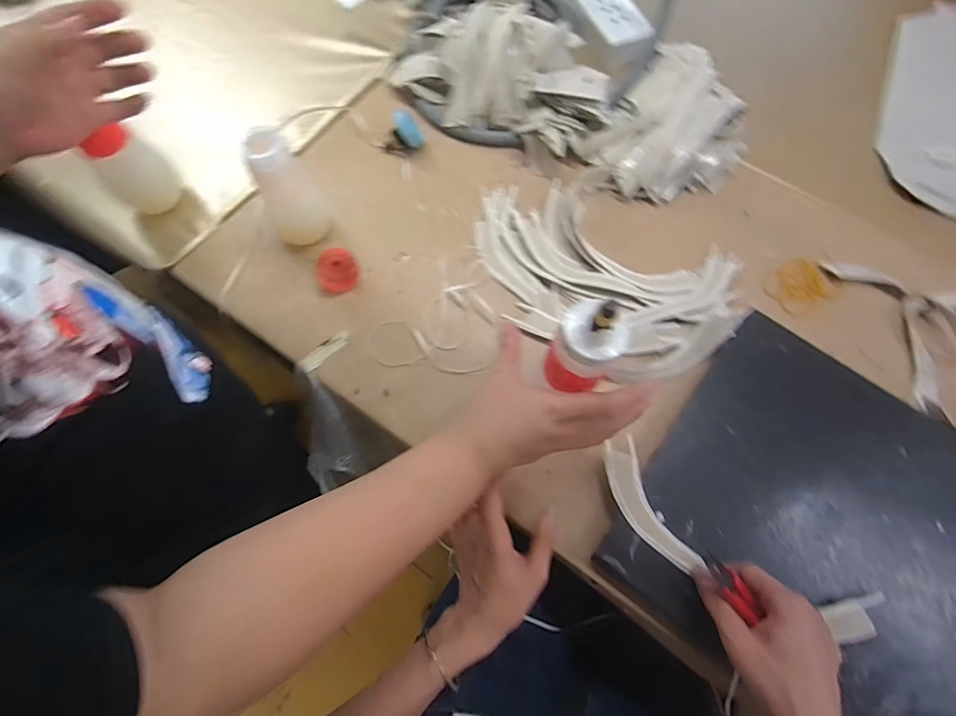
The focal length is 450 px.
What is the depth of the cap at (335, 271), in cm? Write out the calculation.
Opposite edges: (337, 247), (337, 295)
Actual span: about 5.4 cm
Apparent span = 295 - 247 = 48 px
Depth = focal length * actual span / apparent span = 450 * 5.4 / 48 = 50.6 cm
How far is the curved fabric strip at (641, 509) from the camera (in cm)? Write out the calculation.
Opposite edges: (610, 439), (688, 574)
Actual span: about 14.2 cm
Apparent span = sqrt((688 - 610)^2 + (574 - 439)^2) = 156 px
Depth = focal length * actual span / apparent span = 450 * 14.2 / 156 = 41.0 cm
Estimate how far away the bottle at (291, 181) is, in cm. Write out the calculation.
Opposite edges: (247, 131), (319, 242)
Actual span: about 13.6 cm
Apparent span = sqrt((319 - 247)^2 + (242 - 131)^2) = 132 px
Depth = focal length * actual span / apparent span = 450 * 13.6 / 132 = 46.4 cm
